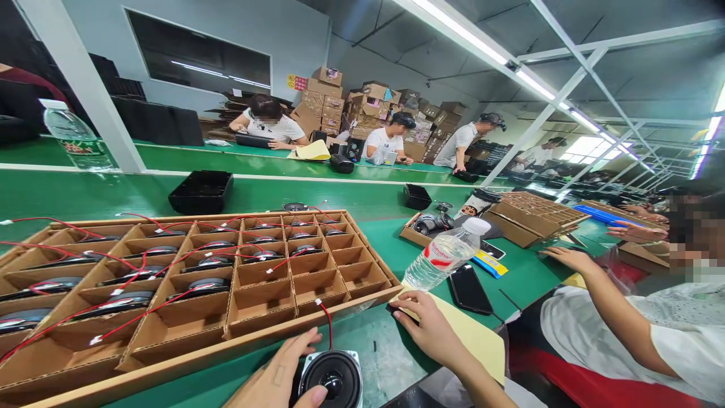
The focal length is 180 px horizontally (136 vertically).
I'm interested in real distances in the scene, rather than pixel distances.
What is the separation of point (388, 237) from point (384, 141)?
5.971 feet

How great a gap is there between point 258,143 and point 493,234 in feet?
5.147

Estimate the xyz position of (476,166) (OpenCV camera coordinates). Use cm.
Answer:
(159.5, -70.2, 244.8)

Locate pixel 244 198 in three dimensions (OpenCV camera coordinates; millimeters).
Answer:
(-437, -27, 657)

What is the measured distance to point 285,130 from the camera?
139.1 cm

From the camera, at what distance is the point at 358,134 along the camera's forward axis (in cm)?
423.3

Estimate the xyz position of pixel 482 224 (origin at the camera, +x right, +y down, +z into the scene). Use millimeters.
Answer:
(183, 40, 267)

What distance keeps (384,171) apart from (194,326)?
158.3 cm

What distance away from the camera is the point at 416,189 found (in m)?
0.875

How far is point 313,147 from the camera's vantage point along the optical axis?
126.2 cm

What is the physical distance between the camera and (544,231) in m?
0.615

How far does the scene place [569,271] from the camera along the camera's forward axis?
1.960ft

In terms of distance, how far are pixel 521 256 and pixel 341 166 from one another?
0.926 m

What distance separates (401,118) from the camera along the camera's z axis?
176.8 cm

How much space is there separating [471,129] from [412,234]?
245.4 cm

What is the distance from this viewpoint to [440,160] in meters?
2.635

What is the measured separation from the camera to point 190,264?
28.9cm
